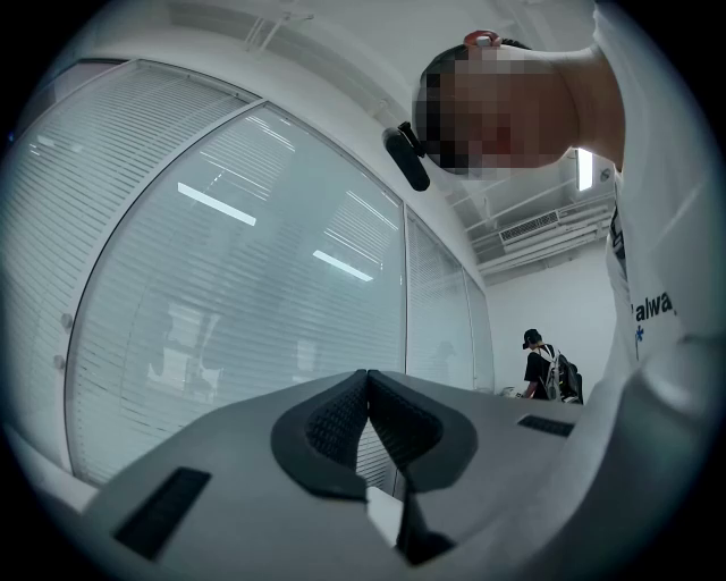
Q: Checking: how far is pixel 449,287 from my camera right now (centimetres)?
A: 126.9 cm
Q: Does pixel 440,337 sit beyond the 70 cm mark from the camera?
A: yes
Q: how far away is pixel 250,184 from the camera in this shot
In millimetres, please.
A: 439 mm
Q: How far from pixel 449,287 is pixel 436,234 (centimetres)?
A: 46.1 cm
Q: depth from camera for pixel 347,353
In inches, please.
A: 21.3 in
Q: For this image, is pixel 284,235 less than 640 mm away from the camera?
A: yes
